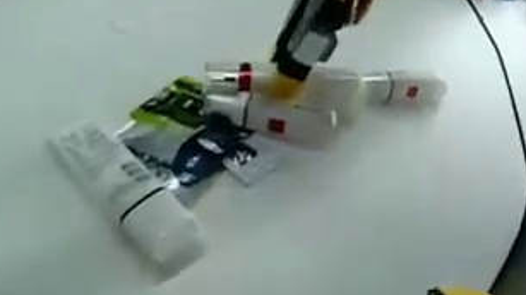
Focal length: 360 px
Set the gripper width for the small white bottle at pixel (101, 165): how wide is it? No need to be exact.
Something like 42 mm.
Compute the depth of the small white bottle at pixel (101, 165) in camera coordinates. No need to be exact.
That's 273 mm.
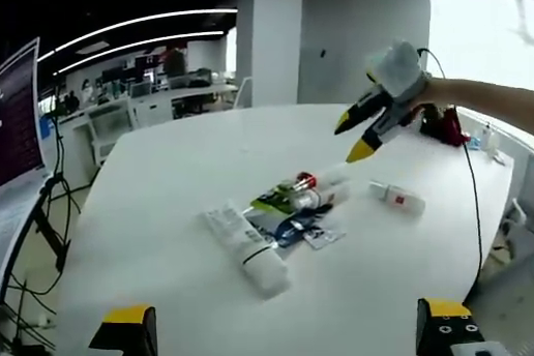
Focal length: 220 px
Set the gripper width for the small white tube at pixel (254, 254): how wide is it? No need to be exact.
Something like 42 mm.
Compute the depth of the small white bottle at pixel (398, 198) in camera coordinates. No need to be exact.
That's 379 mm.
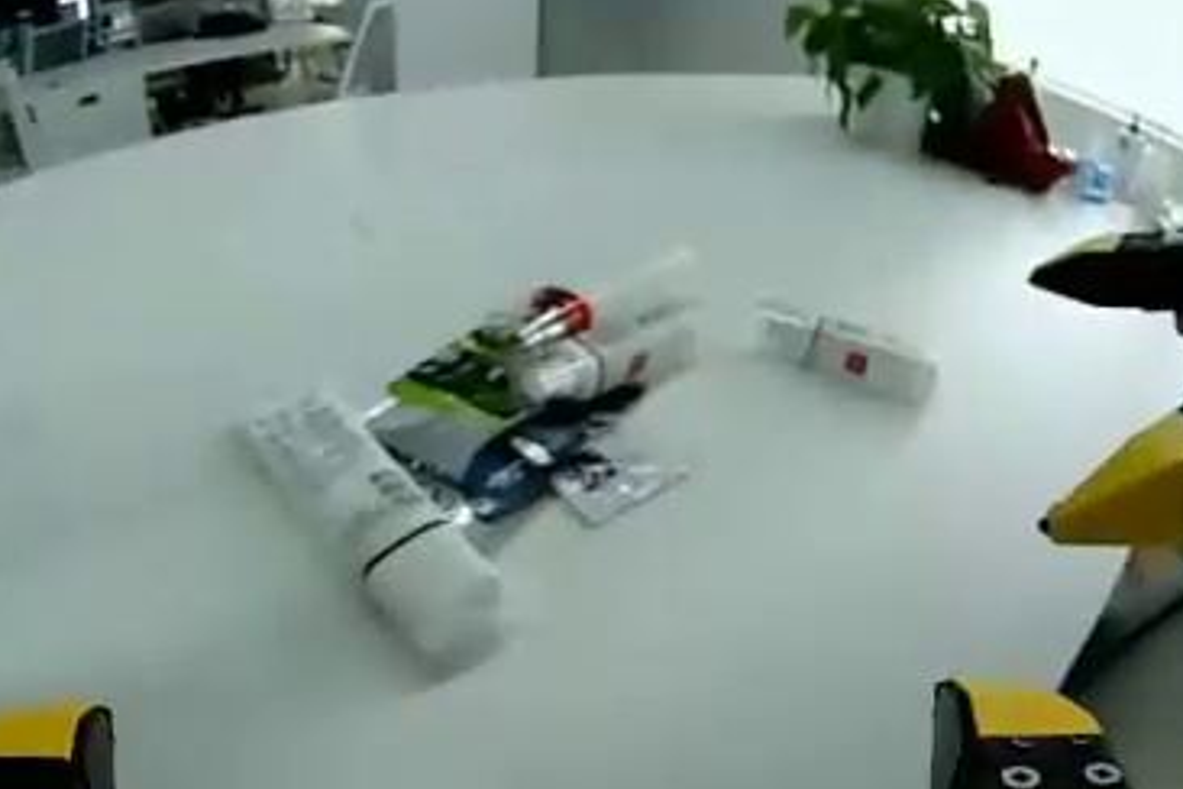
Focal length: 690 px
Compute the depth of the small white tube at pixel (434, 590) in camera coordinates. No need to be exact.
That's 236 mm.
